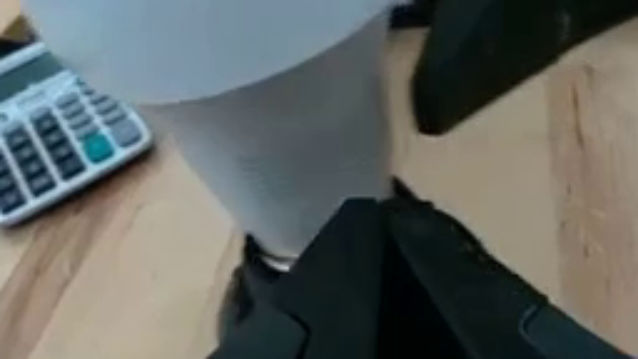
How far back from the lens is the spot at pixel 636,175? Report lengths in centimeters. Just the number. 44.2
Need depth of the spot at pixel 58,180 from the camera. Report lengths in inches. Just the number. 21.4
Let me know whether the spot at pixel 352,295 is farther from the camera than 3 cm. yes
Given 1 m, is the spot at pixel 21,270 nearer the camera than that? yes
